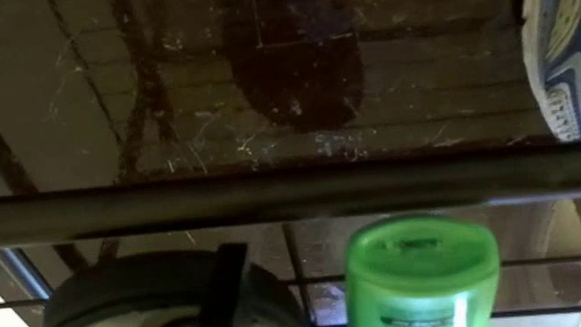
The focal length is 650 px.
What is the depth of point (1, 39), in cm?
31.2
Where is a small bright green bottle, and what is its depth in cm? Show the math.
Location: (421, 322)
Edge pixels: (348, 317), (490, 317)
Apparent size = 490 − 348 = 142 px
True size ≈ 4.2 cm
Depth = focal length × true size ÷ apparent size = 650 × 4.2 ÷ 142 = 19.2 cm
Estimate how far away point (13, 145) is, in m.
0.368
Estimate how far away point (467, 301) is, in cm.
17.9
